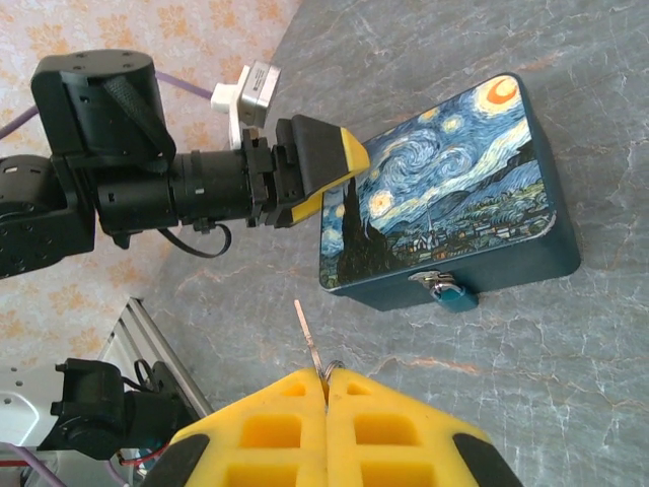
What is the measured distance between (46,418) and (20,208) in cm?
23.8

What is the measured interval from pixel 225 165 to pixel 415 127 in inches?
5.80

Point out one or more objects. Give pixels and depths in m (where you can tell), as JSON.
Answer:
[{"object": "key", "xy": [305, 329]}, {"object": "tiny teal padlock", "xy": [453, 294], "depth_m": 0.283}]

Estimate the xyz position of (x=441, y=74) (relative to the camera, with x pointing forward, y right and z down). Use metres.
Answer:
(0.418, 0.120, -0.175)

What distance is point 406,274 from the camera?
269mm

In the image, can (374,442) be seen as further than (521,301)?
No

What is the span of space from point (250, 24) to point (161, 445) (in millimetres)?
707

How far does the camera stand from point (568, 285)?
0.265 metres

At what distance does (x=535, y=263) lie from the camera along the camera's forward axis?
0.813ft

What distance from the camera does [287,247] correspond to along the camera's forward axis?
1.584 ft

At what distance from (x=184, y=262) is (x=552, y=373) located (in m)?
0.556

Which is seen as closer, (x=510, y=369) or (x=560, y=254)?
(x=560, y=254)

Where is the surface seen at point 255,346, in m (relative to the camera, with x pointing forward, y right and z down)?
(0.456, -0.085, 0.122)

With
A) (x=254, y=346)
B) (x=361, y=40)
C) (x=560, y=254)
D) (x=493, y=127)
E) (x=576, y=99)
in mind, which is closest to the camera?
(x=560, y=254)

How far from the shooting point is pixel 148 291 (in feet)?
2.296

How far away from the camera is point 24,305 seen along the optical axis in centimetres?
64.0

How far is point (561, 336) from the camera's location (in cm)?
25.6

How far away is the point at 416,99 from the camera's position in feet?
1.405
